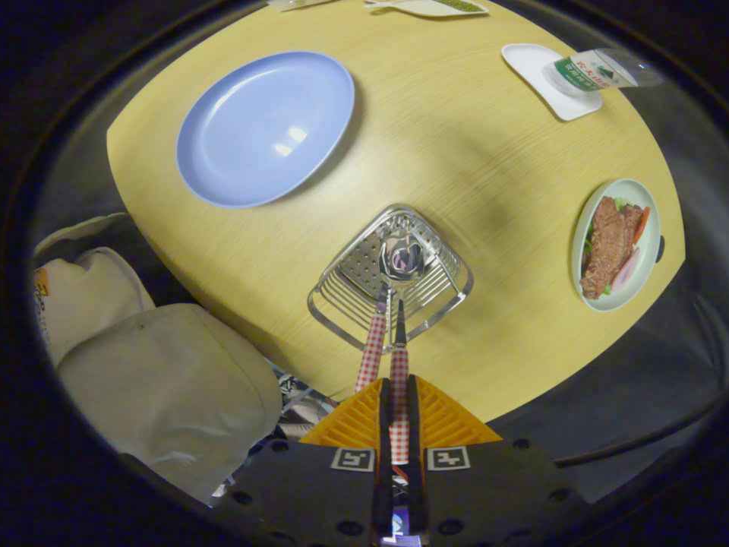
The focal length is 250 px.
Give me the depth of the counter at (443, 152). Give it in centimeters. Roughly 20.1 centimeters.
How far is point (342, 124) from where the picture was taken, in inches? Close to 7.0 inches.
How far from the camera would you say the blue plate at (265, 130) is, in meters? That's 0.201 meters.
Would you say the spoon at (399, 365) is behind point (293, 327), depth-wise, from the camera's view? nope
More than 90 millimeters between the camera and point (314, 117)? yep
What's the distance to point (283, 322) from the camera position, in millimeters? Looks like 305 millimeters.
